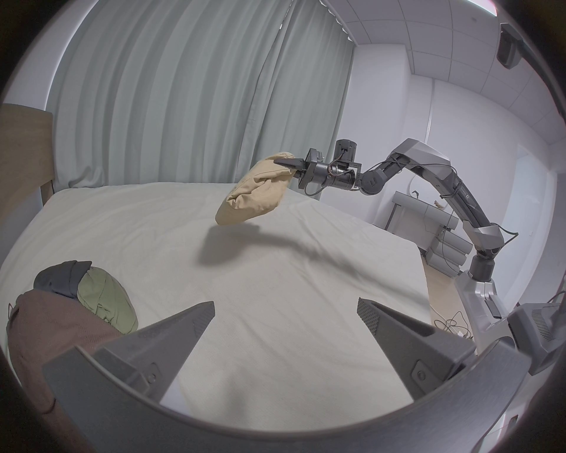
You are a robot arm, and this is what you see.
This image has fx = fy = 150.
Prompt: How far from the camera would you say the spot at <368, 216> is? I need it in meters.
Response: Approx. 2.176 m

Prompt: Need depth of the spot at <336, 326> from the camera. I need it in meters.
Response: Approx. 0.259 m

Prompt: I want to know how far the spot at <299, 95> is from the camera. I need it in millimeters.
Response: Approx. 1252 mm

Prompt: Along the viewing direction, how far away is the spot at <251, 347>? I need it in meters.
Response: Approx. 0.195 m

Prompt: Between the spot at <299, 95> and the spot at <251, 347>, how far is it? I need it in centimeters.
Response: Approx. 186.2 cm

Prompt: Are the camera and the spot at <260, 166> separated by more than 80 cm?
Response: No

